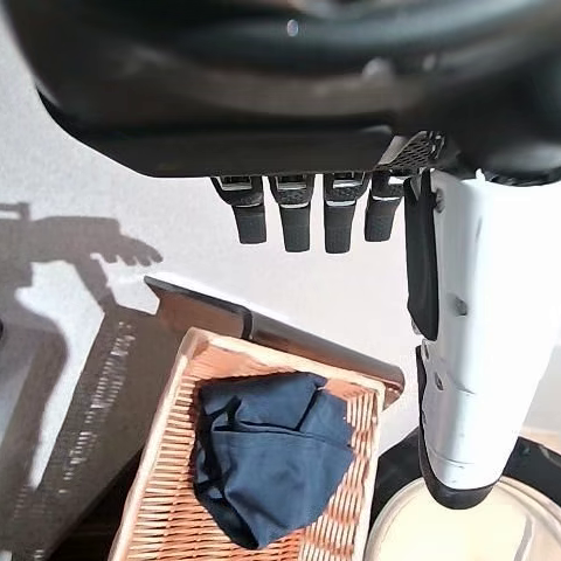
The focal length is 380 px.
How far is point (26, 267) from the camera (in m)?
0.440
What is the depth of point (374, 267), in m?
0.862
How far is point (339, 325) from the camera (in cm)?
77.1
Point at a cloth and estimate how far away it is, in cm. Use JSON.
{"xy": [274, 455], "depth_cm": 29.0}
